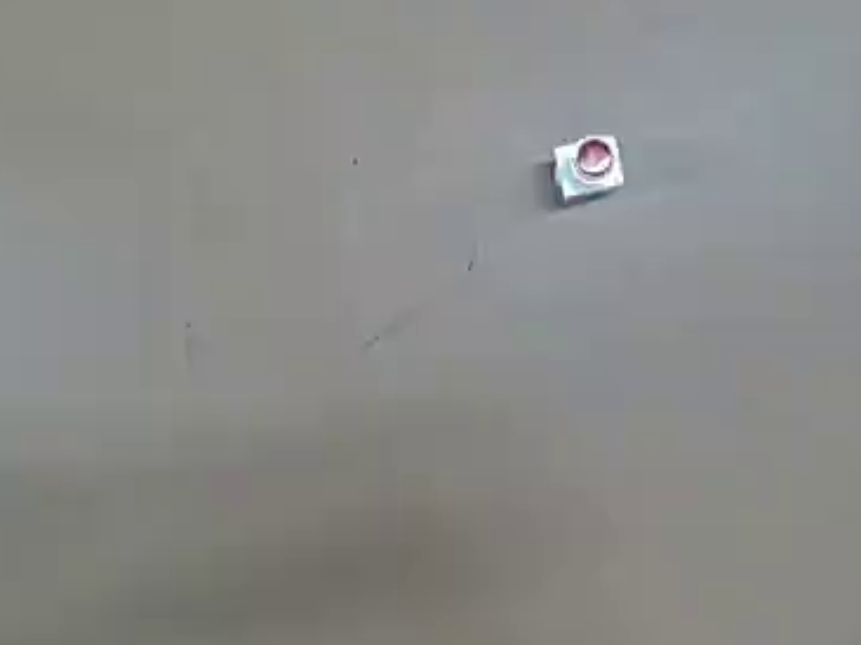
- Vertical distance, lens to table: 60.1 cm
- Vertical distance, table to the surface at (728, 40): 0.0 cm
